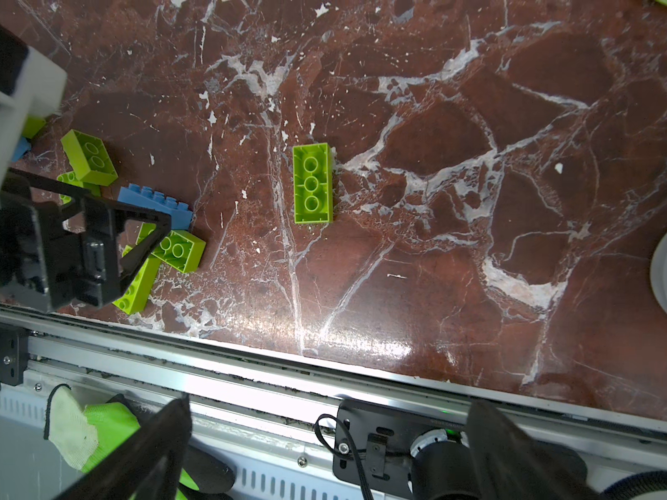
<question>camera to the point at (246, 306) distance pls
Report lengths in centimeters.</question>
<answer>29.0 cm.</answer>
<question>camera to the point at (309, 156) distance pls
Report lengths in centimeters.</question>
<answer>24.9 cm.</answer>
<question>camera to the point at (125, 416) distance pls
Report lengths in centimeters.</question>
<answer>30.3 cm.</answer>
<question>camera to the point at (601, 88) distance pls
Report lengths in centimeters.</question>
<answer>22.4 cm.</answer>
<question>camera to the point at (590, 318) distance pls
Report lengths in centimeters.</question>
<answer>23.1 cm.</answer>
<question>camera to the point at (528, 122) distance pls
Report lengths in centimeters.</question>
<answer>23.4 cm.</answer>
